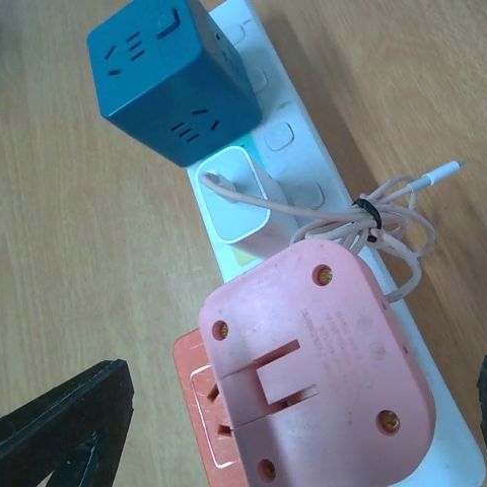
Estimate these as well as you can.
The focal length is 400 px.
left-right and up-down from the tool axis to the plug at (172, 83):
left by 59 millimeters and up by 58 millimeters
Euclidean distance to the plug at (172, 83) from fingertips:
145 millimeters
